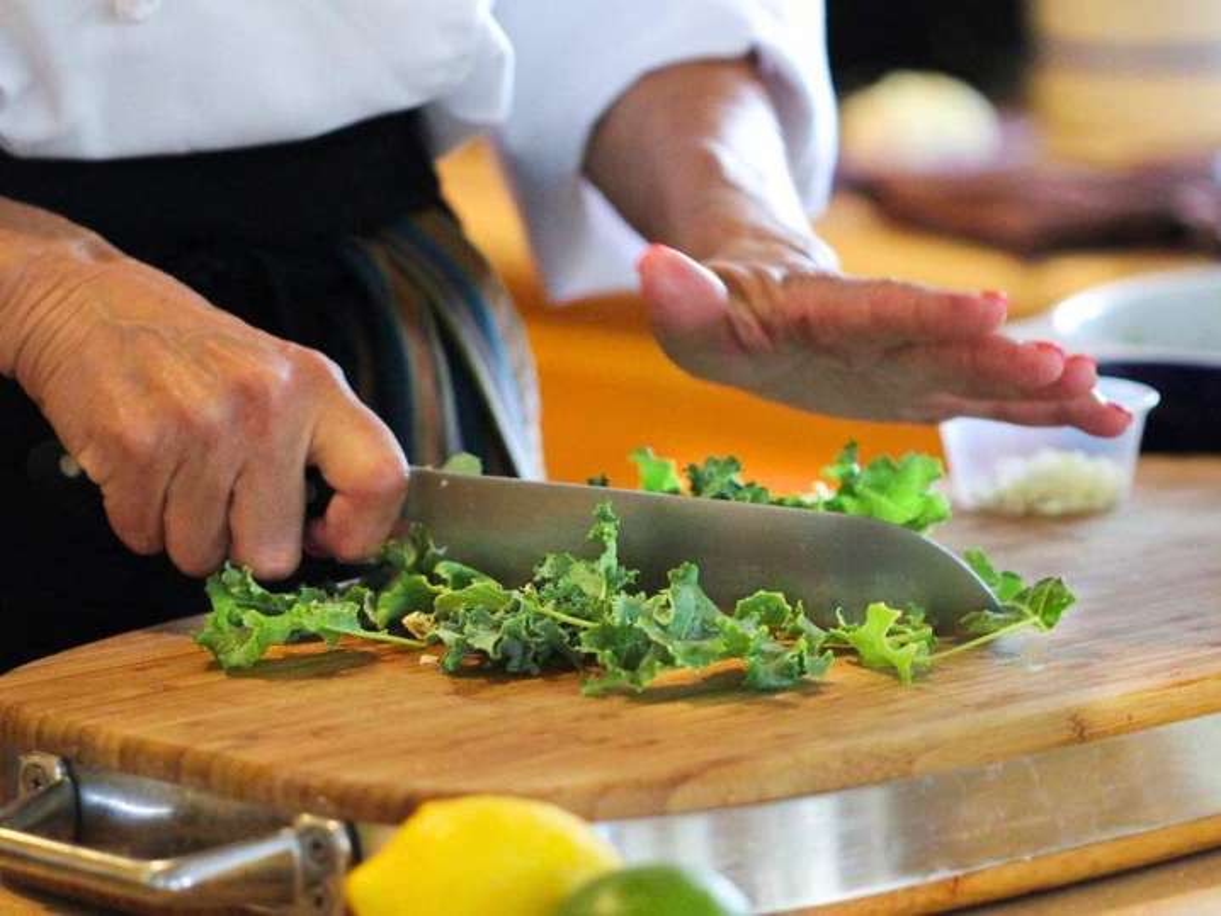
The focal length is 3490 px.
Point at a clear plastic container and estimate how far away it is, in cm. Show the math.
Location: (1046, 461)
Endpoints: (949, 478), (1140, 444)
Size in the image = sqrt((1140 - 949)^2 + (478 - 444)^2) = 194 px
Real size ≈ 6.6 cm
Depth = focal length * real size / size in the image = 3490 * 6.6 / 194 = 118.7 cm
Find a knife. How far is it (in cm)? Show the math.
Location: (699, 539)
Endpoints: (408, 503), (995, 600)
Size in the image = sqrt((995 - 408)^2 + (600 - 503)^2) = 595 px
Real size ≈ 17.2 cm
Depth = focal length * real size / size in the image = 3490 * 17.2 / 595 = 100.9 cm
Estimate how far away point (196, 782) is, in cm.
90.9
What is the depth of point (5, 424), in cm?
108.1
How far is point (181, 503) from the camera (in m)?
1.01
